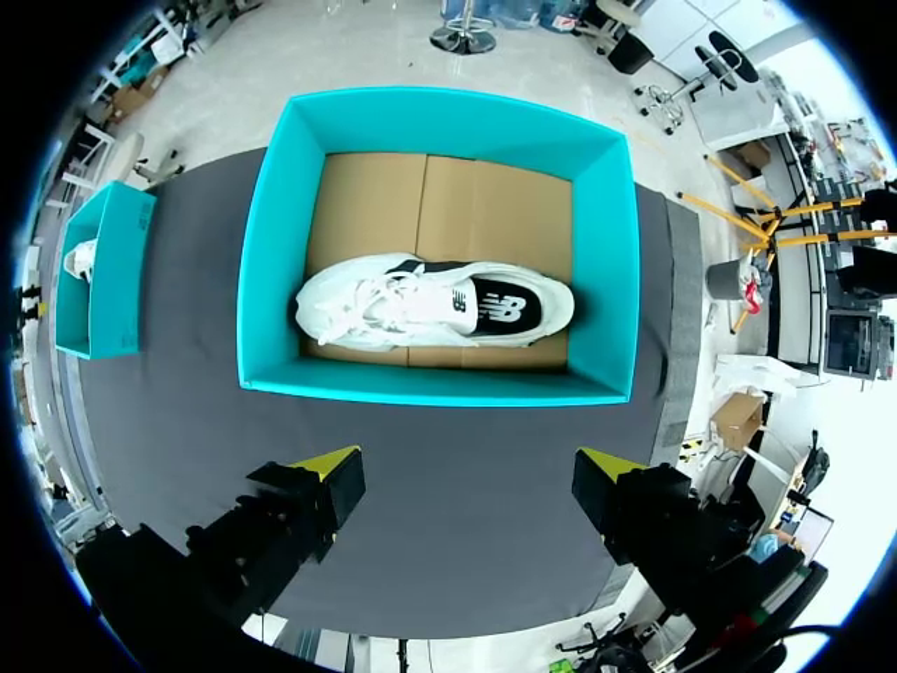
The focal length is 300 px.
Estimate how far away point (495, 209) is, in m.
0.35
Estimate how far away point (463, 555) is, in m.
0.40
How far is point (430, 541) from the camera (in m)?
0.39
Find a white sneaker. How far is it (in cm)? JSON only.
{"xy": [379, 302], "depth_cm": 26.5}
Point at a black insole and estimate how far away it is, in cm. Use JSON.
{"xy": [509, 307], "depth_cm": 31.8}
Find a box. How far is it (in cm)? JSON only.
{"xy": [463, 125], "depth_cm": 26.3}
